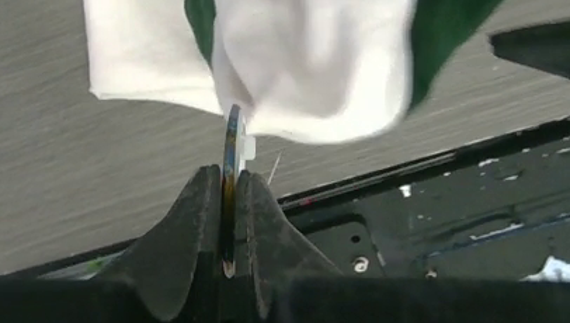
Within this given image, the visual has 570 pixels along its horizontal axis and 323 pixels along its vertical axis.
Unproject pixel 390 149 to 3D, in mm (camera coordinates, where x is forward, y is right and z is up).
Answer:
(416, 70, 9)

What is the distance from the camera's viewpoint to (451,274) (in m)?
0.455

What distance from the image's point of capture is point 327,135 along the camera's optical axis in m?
0.219

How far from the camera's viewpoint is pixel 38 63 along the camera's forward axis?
384 mm

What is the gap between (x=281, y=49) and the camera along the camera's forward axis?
0.217 metres

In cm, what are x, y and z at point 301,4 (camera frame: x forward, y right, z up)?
(20.9, 0.5, 5.5)

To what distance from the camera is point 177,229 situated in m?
0.098

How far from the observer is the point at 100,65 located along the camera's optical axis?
0.373 m

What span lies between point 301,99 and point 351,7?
0.036 metres

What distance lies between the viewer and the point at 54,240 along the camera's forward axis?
1.491 feet

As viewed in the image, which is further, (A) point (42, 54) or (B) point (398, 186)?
(B) point (398, 186)

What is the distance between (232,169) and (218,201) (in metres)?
0.023

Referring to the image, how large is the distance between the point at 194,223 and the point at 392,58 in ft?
0.423

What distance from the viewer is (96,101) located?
15.65 inches

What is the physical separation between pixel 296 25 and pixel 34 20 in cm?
23.1

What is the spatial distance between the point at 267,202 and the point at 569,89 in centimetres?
33.9

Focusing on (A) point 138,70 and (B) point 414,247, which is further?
(B) point 414,247

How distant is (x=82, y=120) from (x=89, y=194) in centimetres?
6.0

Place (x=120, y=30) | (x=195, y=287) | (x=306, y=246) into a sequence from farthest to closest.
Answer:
(x=120, y=30)
(x=306, y=246)
(x=195, y=287)

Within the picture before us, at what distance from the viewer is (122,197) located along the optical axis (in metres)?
0.435

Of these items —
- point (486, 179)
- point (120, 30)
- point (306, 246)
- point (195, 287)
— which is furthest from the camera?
point (486, 179)

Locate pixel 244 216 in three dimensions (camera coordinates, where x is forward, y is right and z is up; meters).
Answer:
(0.104, -0.007, -0.009)

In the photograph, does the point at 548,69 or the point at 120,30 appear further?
the point at 120,30
